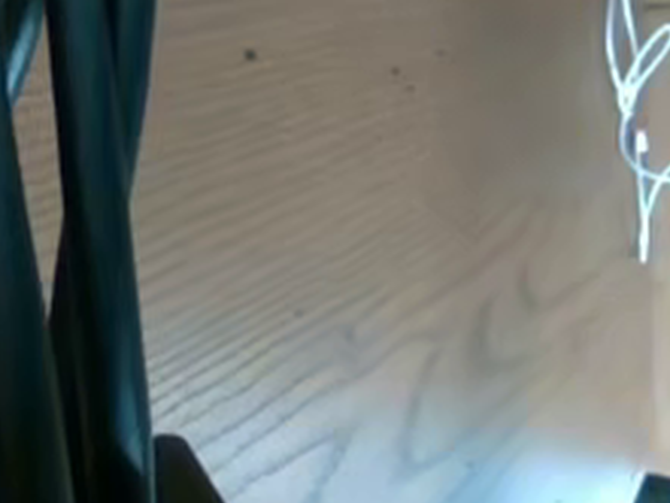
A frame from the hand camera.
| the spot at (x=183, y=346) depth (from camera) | 0.255 meters. |
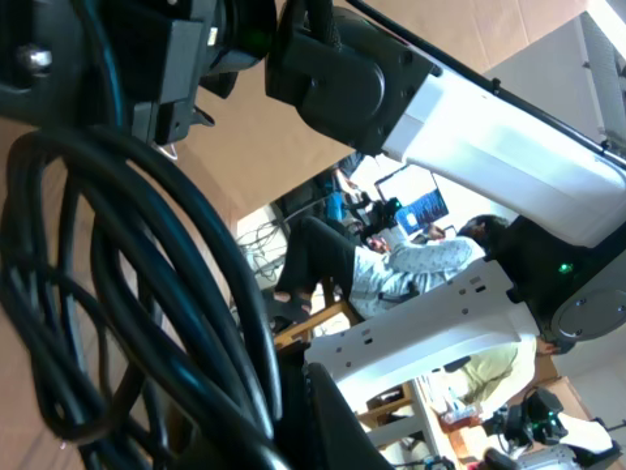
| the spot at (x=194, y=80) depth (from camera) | 0.145 meters. |
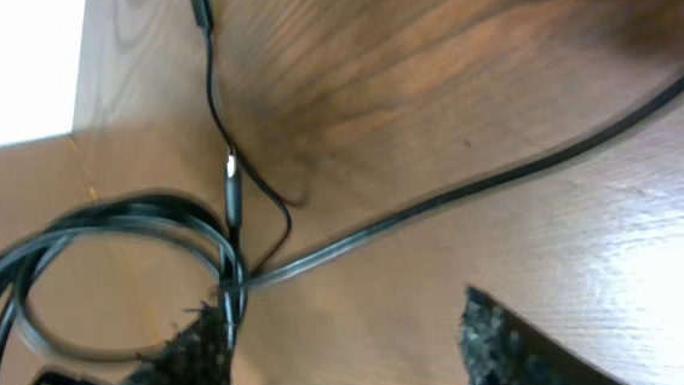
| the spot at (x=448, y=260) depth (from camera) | 0.213 meters. |
